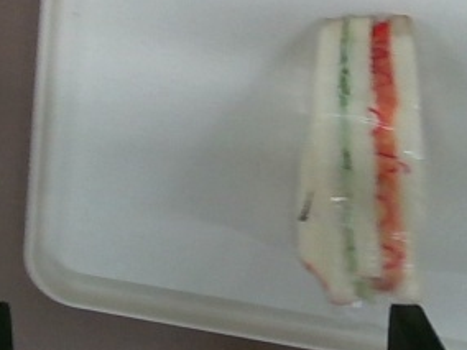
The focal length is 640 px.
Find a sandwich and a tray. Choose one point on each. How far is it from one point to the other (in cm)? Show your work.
Sandwich: pixel (360, 160), depth ~ 30.1 cm
Tray: pixel (135, 33), depth ~ 35.1 cm
Offset across the image ~ 13.3 cm
Depth offset = 35.1 - 30.1 = 5.0 cm
Distance = sqrt(offset across the image**2 + depth offset**2) = sqrt(13.3**2 + 5.0**2) = 14.2 cm
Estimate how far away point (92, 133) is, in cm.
37.3
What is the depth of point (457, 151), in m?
0.36
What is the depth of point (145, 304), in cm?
41.1
